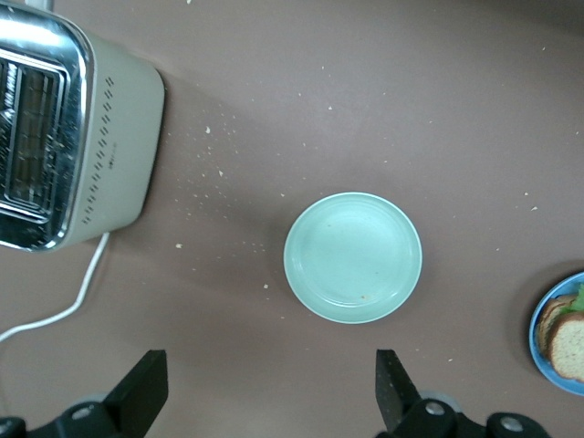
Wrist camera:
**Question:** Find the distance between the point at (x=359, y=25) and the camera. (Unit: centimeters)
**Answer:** 47.6

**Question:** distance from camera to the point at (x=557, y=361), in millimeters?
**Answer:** 502

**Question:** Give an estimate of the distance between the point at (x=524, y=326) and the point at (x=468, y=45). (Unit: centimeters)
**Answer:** 41.6

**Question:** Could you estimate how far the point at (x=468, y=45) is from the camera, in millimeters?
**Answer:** 468

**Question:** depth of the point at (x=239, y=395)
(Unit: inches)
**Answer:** 23.5

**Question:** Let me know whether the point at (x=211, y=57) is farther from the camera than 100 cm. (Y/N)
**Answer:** N

